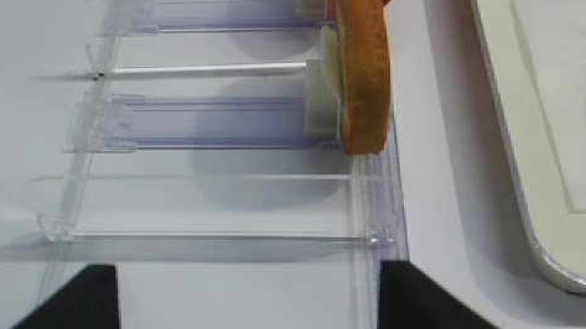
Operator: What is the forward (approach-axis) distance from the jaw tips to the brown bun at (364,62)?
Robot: Around 156 millimeters forward.
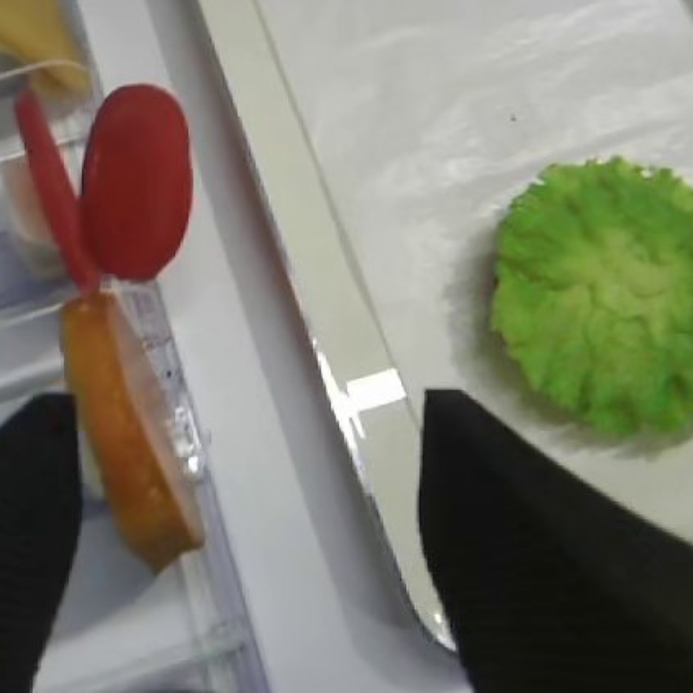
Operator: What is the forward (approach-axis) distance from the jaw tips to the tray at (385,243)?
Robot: Around 237 millimeters forward.
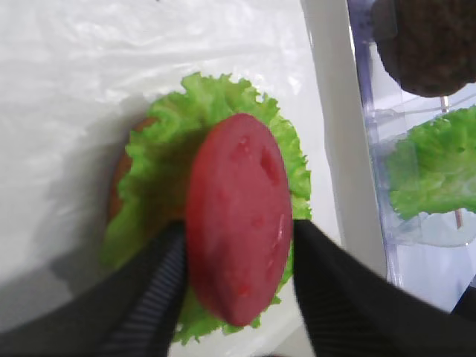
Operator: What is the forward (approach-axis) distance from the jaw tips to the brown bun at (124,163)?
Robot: Around 28 millimeters forward.
